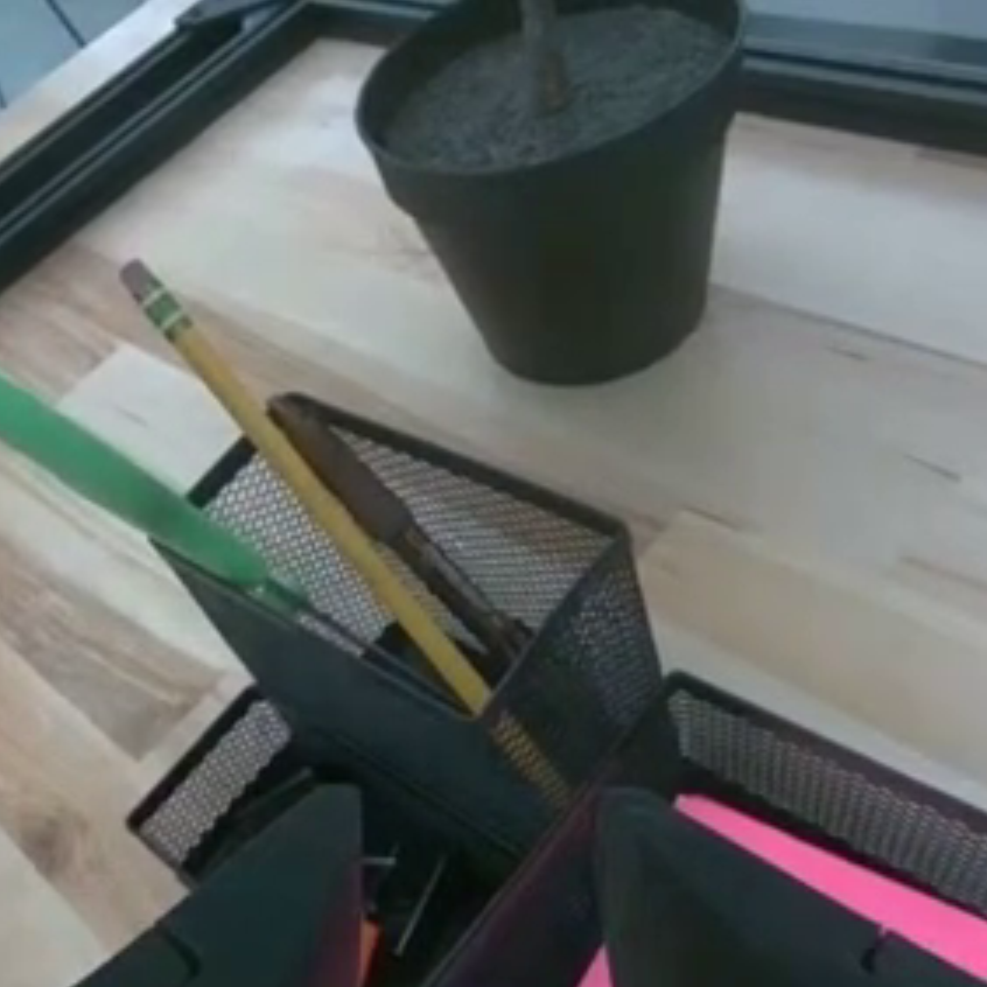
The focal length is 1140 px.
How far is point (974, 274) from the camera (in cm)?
37.7
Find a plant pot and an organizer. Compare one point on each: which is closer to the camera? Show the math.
Plant pot: at (568, 239), depth ~ 34.1 cm
Organizer: at (505, 764), depth ~ 23.0 cm
Compare the depths: 23.0 < 34.1
Closer: organizer
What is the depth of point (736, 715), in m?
0.256
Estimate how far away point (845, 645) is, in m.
0.310
